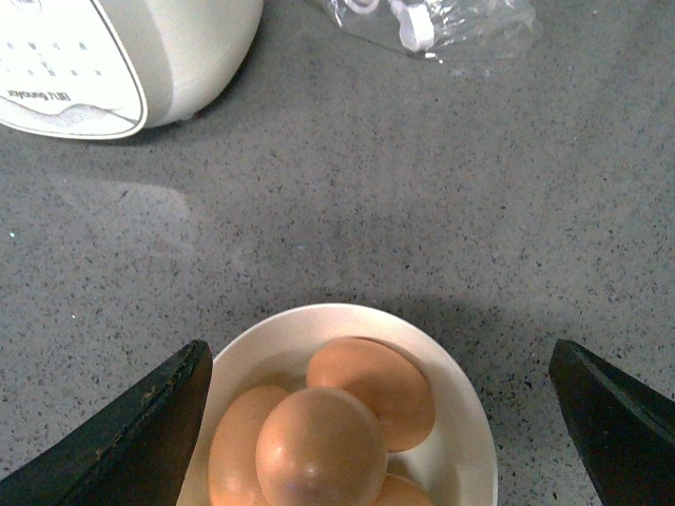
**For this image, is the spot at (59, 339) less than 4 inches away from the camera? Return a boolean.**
false

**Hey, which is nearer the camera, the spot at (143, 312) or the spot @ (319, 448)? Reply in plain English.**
Depth-wise, of the spot at (143, 312) and the spot @ (319, 448), the nearer is the spot @ (319, 448).

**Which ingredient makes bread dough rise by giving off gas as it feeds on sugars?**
Yeast

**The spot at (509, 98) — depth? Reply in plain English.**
The camera is separated from the spot at (509, 98) by 12.1 inches.

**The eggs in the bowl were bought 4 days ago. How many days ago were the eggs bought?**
They were bought 4 days ago.

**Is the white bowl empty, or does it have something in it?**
The bowl has several brown eggs in it.

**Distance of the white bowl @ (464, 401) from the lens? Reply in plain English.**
The distance between the camera and the white bowl @ (464, 401) comes out to 6.2 inches.

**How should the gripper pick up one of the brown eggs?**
Gently, with a light, even squeeze.

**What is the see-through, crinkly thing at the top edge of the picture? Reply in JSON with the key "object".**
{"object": "clear plastic bag"}

